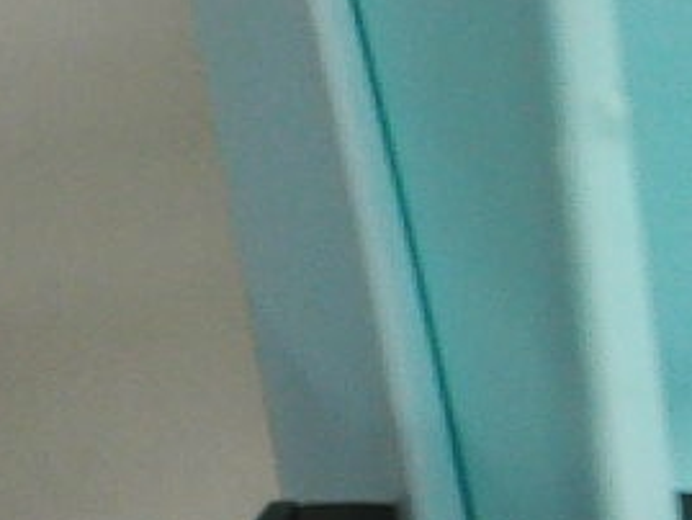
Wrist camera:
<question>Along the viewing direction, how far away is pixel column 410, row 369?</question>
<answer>3.9 inches.</answer>
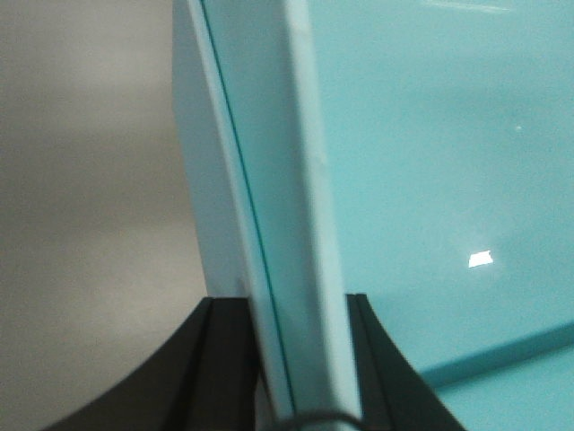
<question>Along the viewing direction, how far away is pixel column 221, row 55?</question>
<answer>4.3 inches.</answer>
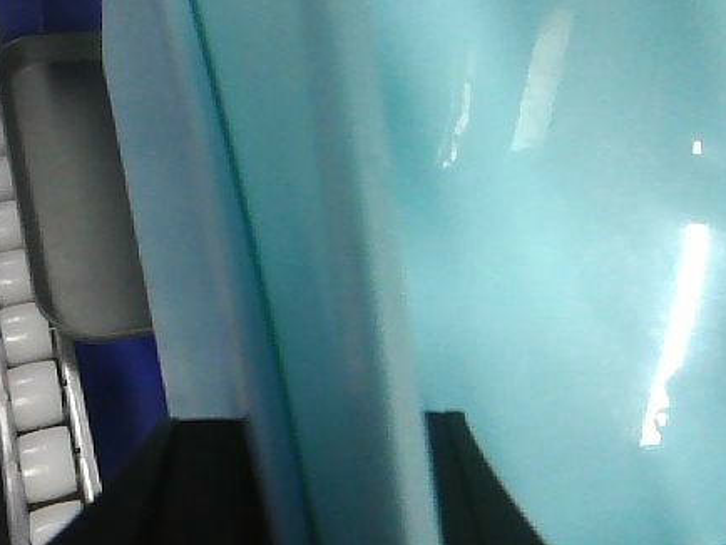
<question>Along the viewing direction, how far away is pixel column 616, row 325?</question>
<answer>9.1 inches.</answer>
